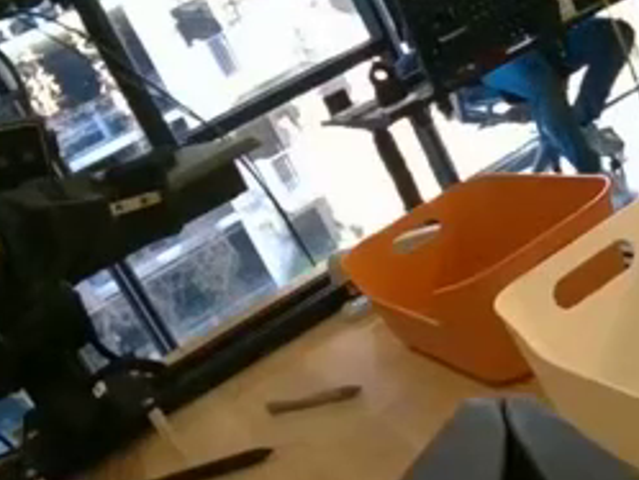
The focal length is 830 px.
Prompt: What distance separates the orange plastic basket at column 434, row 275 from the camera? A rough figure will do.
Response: about 0.67 metres

